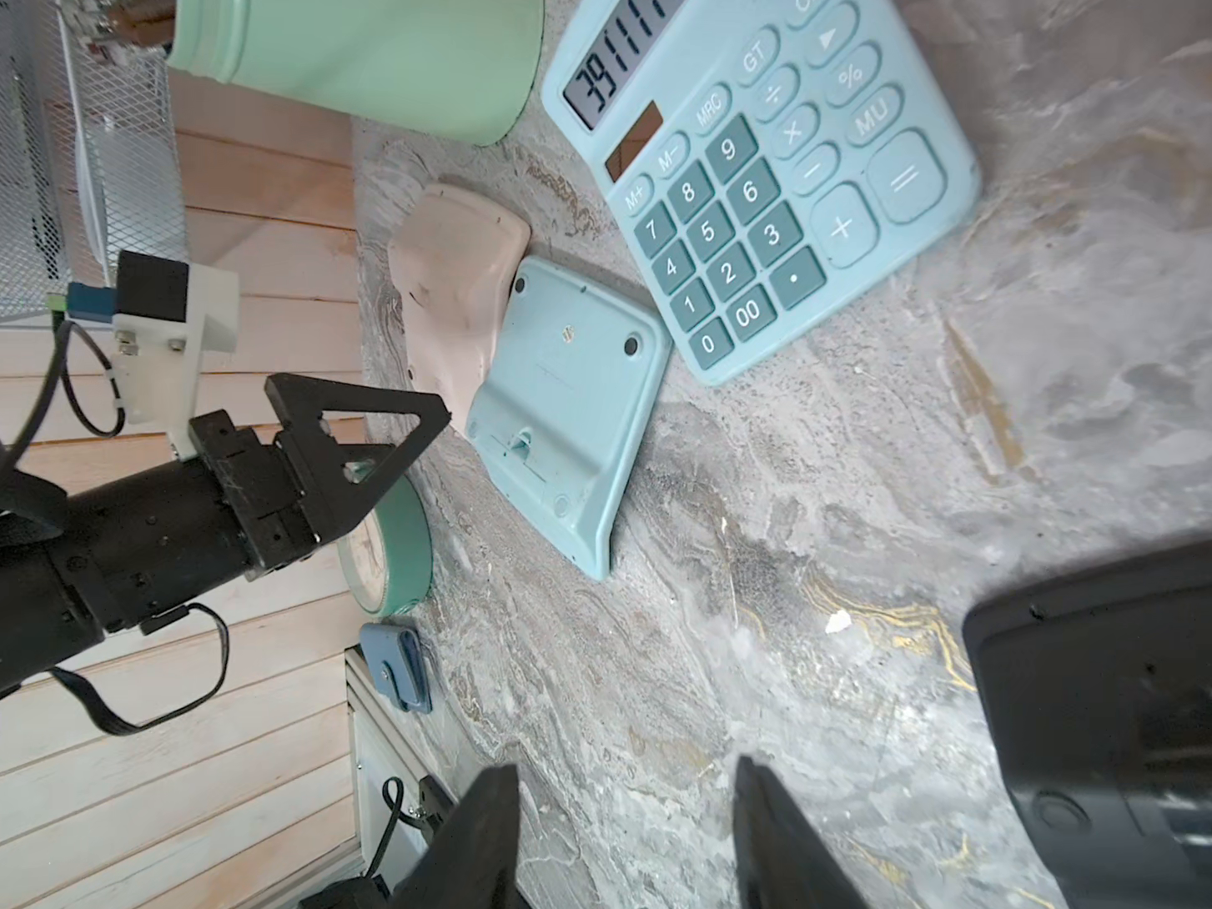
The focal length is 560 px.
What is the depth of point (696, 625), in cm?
28.7
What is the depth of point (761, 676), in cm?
26.2
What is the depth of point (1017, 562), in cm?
18.3
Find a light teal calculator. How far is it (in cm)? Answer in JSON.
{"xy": [748, 105], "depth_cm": 20.0}
